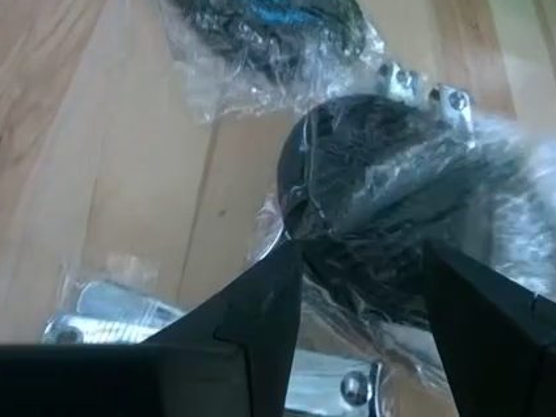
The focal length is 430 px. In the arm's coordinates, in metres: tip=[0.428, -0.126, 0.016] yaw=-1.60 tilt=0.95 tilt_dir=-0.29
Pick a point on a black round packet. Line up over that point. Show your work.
Black round packet: pixel (418, 207)
Going straight down, the gripper lands at: (366, 262)
Error right in the picture ≈ 0.016 m
Error up in the picture ≈ 0.017 m
Picture right, in the arm's axes = (cos(yaw), sin(yaw)) = (cos(-1.60), sin(-1.60)) = (-0.029, -1.000)
Picture up, in the arm's axes = (-sin(yaw), cos(yaw)) = (1.000, -0.029)
Move = error right × picture right + error up × picture up = 0.016 × (-0.029, -1.000) + 0.017 × (1.000, -0.029) = (0.017, -0.016) m
Goal = tip + move = (0.428, -0.126) + (0.017, -0.016) = (0.445, -0.142) m
Length of the move = √(0.017² + (-0.016)²) = 0.023 m
Already lined up (within 0.02 m)? 0.023 ≥ 0.02, so no
